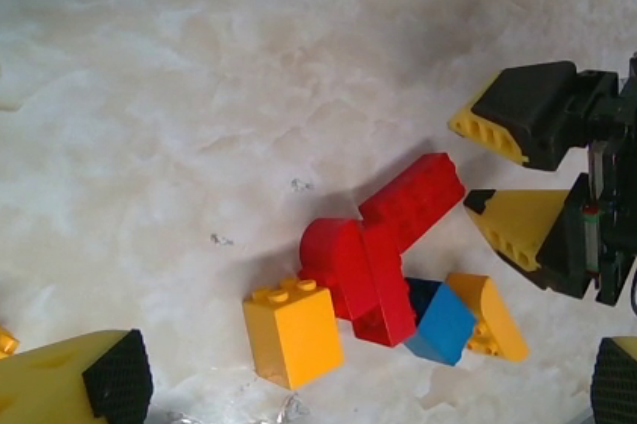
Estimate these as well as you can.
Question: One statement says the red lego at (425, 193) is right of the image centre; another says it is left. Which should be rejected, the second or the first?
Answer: the second

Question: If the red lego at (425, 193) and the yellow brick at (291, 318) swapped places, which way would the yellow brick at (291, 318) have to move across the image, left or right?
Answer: right

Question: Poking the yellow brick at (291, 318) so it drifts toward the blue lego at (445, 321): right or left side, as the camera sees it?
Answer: left

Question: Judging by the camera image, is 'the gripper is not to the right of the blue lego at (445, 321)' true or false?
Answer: true

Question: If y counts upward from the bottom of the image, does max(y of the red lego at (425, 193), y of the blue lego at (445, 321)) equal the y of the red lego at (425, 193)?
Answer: yes

